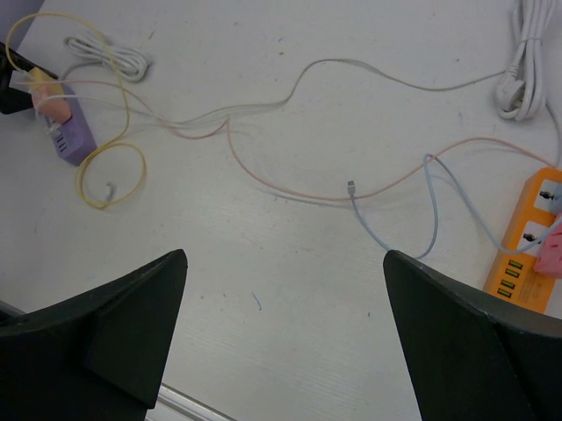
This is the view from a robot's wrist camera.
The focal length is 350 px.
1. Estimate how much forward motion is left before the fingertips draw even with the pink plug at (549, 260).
0.085 meters
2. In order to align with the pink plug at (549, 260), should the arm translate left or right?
Right
